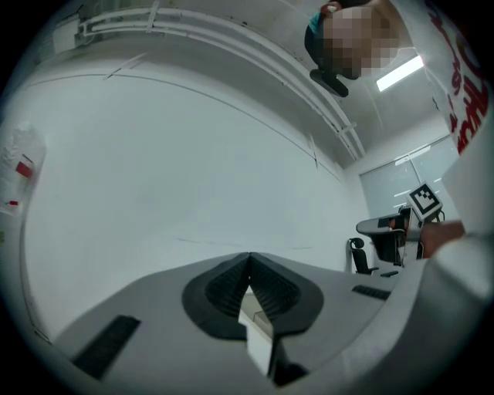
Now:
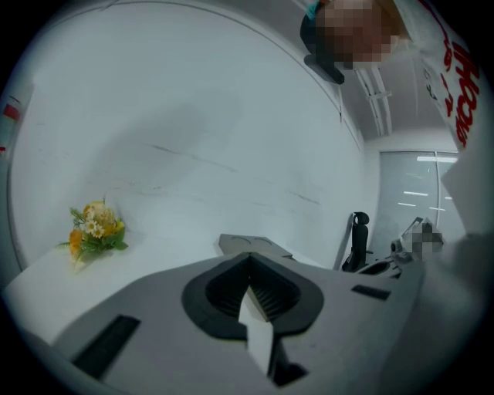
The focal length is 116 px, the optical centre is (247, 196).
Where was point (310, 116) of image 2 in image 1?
[290, 176]
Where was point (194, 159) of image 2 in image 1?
[210, 242]
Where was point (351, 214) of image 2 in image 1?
[347, 241]
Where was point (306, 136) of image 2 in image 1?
[290, 197]
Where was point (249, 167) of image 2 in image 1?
[250, 238]
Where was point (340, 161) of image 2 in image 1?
[323, 202]
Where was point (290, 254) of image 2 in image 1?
hidden
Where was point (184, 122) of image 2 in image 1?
[198, 215]
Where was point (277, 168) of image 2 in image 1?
[271, 232]
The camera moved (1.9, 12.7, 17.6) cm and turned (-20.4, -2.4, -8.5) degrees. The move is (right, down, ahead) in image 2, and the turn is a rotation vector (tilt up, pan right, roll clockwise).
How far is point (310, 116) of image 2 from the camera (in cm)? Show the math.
Match in image 1: (290, 176)
Lens distortion: too large to triangulate
Estimated depth ≈ 64.6 cm
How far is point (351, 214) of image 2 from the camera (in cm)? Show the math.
Match in image 1: (347, 241)
Lens distortion: too large to triangulate
Estimated depth ≈ 127.6 cm
